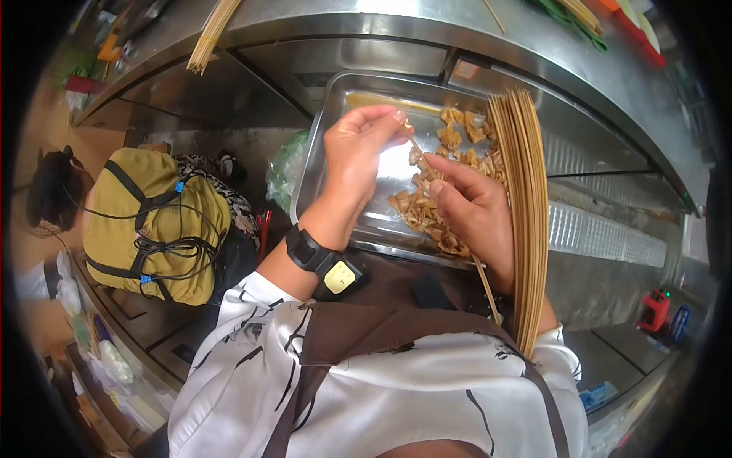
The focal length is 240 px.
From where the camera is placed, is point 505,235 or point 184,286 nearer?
point 505,235

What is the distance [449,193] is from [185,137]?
4.984 feet

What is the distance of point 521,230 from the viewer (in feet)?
0.61

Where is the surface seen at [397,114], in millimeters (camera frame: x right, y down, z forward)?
(32, -117, 237)

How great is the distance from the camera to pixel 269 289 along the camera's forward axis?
25.4 centimetres

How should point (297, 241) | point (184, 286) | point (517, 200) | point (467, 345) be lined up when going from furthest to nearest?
point (184, 286) → point (297, 241) → point (517, 200) → point (467, 345)

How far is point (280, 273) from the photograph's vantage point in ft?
0.84

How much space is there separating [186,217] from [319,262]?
43.6 centimetres

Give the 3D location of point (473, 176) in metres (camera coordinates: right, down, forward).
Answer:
(0.102, -0.044, 0.209)

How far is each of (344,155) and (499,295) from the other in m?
0.23

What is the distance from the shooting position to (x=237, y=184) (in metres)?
0.95

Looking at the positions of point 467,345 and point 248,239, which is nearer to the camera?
point 467,345

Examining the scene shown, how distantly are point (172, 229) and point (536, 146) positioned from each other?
2.172ft

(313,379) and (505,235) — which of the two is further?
(505,235)

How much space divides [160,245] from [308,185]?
35.6 cm

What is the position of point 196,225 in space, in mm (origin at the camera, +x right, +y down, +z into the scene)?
(-421, 10, 464)

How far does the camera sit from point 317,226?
0.796 ft

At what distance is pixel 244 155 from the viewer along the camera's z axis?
1011 mm

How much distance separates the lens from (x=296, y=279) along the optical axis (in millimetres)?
255

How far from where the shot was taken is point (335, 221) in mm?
239

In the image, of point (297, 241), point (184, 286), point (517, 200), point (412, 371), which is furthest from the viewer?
point (184, 286)

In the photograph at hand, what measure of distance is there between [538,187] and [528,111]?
0.08 meters

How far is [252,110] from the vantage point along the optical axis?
97.5 centimetres
